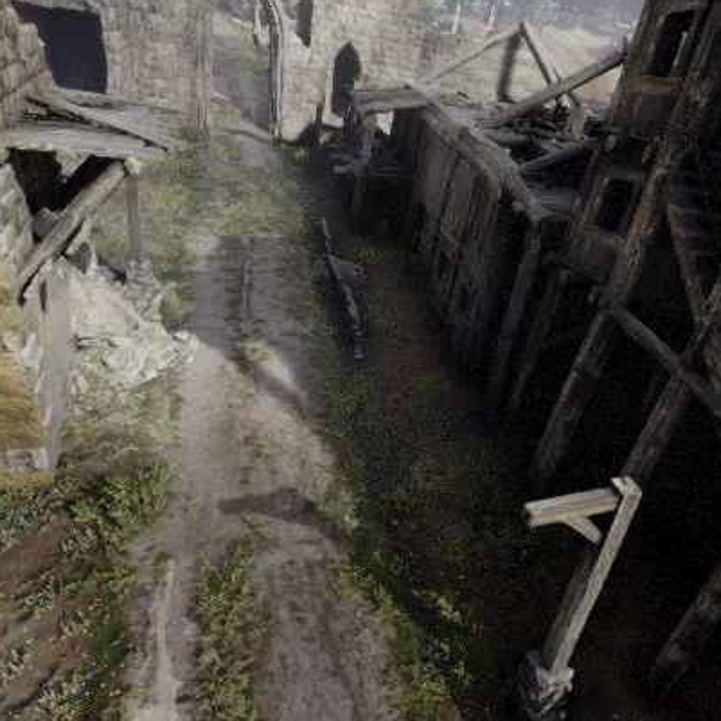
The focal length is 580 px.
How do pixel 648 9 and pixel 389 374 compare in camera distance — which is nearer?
pixel 648 9

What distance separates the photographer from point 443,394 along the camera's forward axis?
15595 millimetres

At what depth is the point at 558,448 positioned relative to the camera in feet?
40.2

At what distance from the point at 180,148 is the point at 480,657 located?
415 inches

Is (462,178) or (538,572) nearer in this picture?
(538,572)

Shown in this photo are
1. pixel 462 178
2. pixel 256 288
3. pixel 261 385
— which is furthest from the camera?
pixel 256 288

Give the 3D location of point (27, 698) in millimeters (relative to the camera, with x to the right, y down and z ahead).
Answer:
(-4697, 4866, 9174)

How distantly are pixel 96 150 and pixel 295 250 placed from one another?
1228cm

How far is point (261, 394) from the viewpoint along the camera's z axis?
15.0 metres

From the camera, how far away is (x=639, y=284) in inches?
401

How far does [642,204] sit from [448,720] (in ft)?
30.0

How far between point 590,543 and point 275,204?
67.6 ft

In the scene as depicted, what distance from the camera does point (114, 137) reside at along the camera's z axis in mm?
10851

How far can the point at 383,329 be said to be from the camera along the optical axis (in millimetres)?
18116

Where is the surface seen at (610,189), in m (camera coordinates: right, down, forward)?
(5.01, -3.42, 10.82)

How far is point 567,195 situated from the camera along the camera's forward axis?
13913 millimetres

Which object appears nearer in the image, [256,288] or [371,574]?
[371,574]

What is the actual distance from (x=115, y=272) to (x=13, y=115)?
8.54 m

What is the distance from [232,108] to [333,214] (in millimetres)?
13136

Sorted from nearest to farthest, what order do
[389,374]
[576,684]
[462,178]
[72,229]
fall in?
[576,684]
[72,229]
[389,374]
[462,178]

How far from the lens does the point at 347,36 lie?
30659 millimetres

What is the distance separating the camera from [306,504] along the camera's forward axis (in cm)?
1221

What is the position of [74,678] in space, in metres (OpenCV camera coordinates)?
(-4.10, 4.66, 9.23)
